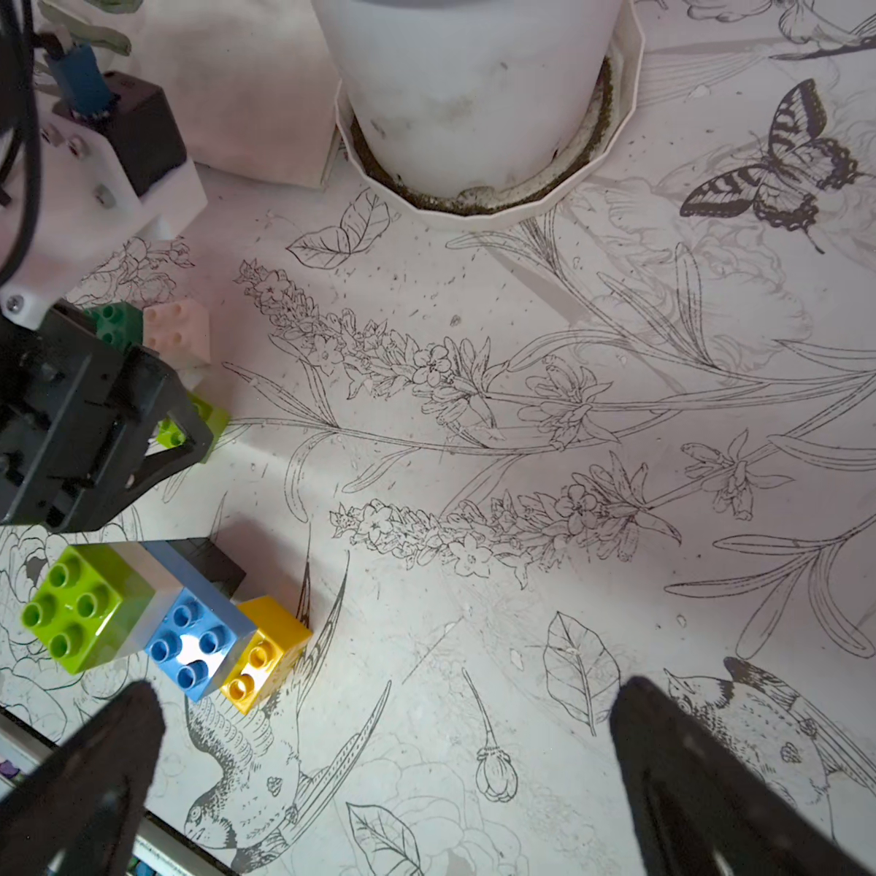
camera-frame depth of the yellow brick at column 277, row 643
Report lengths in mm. About 225 millimeters.
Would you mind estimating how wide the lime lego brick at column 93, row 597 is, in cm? About 3.7 centimeters.
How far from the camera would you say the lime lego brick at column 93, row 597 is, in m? About 0.176 meters.
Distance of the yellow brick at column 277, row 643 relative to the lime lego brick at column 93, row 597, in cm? About 8.2 centimeters.
